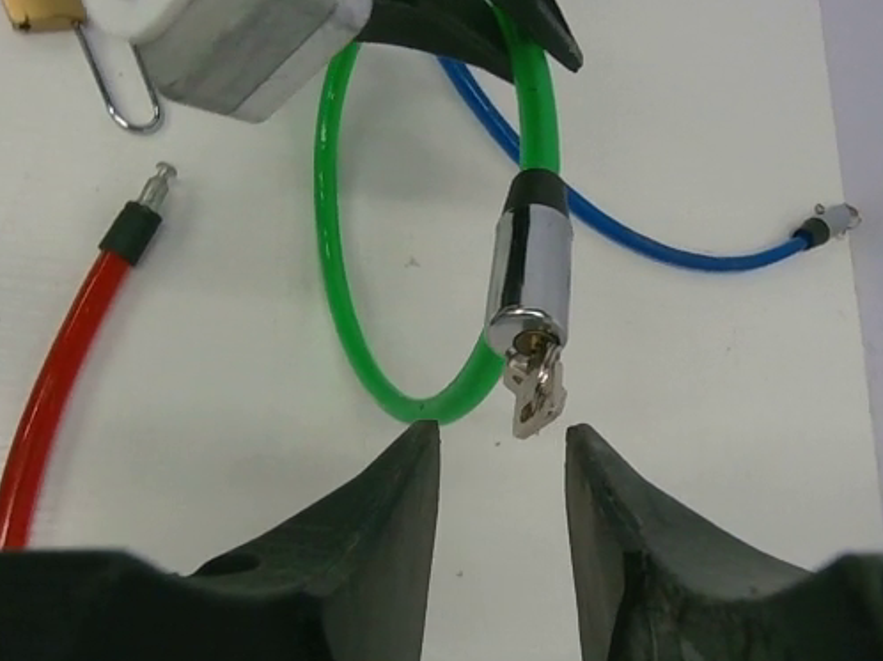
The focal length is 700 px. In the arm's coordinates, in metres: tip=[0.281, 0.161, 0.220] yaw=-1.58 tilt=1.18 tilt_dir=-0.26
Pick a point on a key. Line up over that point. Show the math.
Key: at (538, 390)
Going straight down, the gripper lands at: (269, 484)
Error right in the image ≈ 0.018 m
Error up in the image ≈ 0.014 m
Image right, in the arm's axes = (cos(yaw), sin(yaw)) = (cos(-1.58), sin(-1.58)) = (-0.009, -1.000)
Image up, in the arm's axes = (-sin(yaw), cos(yaw)) = (1.000, -0.009)
Move = error right · image right + error up · image up = 0.018 · (-0.009, -1.000) + 0.014 · (1.000, -0.009) = (0.014, -0.018) m
New position = tip + move = (0.281, 0.161) + (0.014, -0.018) = (0.295, 0.143) m
Length of the move = √(0.014² + (-0.018)²) = 0.023 m
Lined up before the move (within 0.02 m)? 0.023 ≥ 0.02, so no
